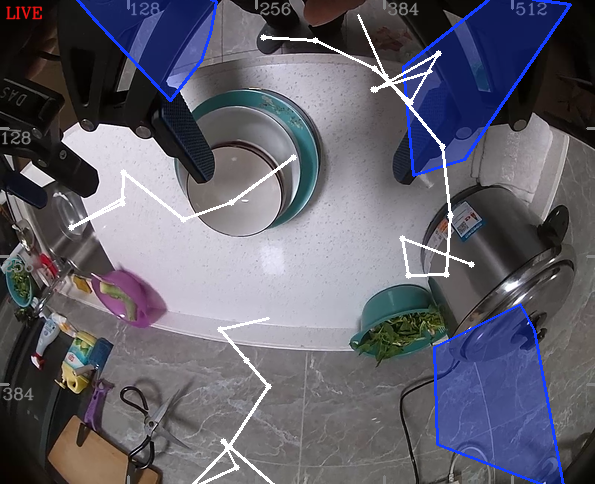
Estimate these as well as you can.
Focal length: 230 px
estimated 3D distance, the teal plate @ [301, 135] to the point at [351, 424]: 521 millimetres
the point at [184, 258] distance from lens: 447 millimetres
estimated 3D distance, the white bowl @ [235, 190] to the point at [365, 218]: 204 millimetres
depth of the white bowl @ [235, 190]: 276 millimetres
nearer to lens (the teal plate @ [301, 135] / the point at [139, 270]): the teal plate @ [301, 135]
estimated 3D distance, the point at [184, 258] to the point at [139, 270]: 185 millimetres
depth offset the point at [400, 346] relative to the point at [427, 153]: 401 millimetres
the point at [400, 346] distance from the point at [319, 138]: 481 millimetres
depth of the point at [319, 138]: 288 millimetres
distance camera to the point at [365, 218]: 358 millimetres
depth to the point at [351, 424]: 359 millimetres
